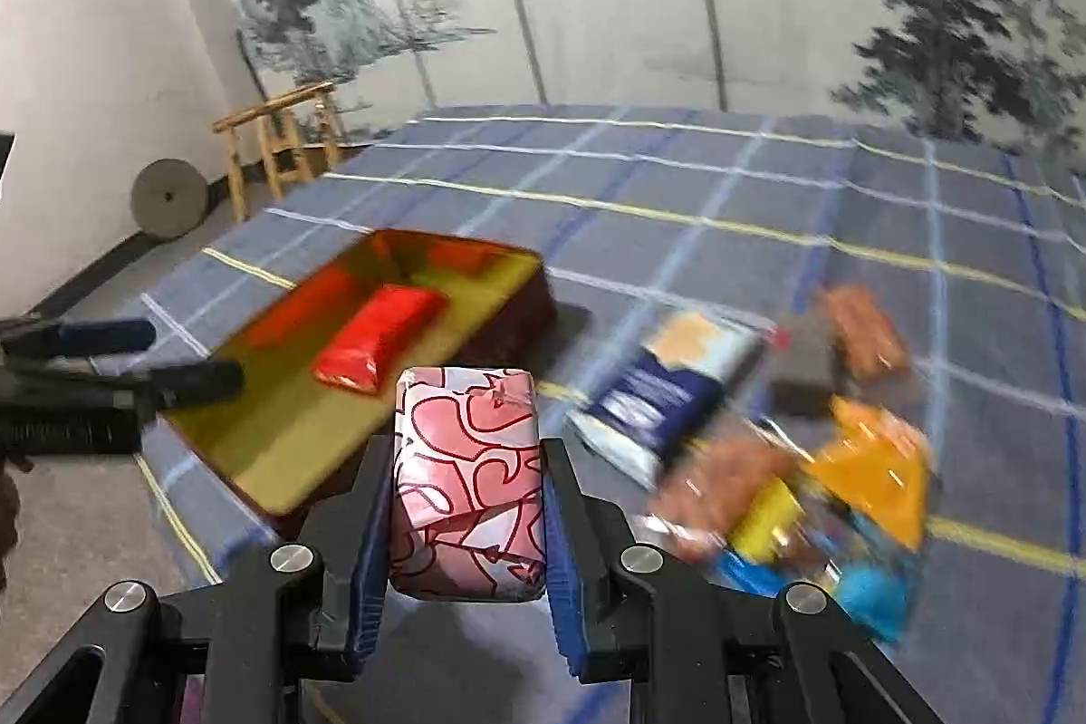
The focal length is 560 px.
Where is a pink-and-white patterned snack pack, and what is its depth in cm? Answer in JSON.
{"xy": [467, 534], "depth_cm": 10.0}
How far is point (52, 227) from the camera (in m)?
2.513
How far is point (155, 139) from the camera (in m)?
2.849
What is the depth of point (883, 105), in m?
0.817
